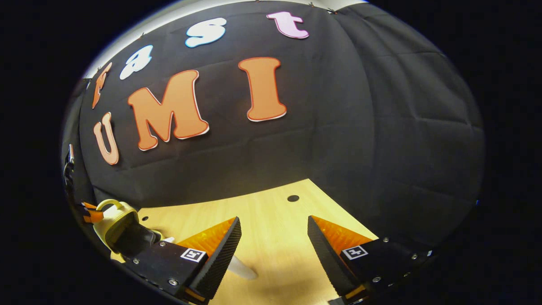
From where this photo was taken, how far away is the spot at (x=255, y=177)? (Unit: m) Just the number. 0.664
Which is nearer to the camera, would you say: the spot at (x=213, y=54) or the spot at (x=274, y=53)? spot at (x=213, y=54)
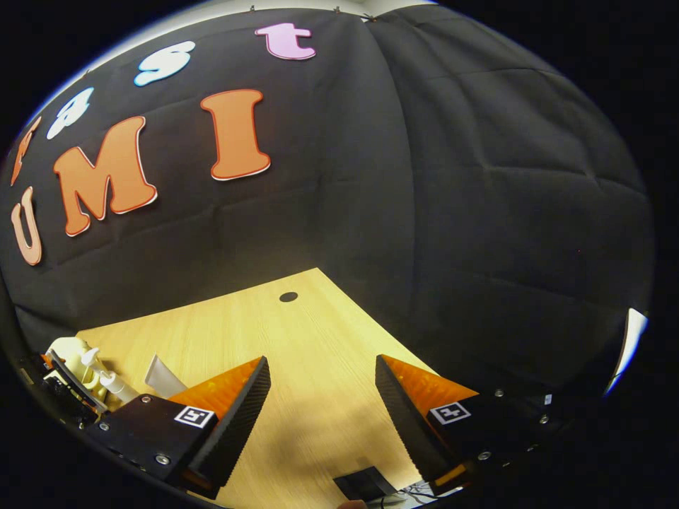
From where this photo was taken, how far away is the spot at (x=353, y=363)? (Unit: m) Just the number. 0.363
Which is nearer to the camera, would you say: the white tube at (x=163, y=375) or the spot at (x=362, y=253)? white tube at (x=163, y=375)
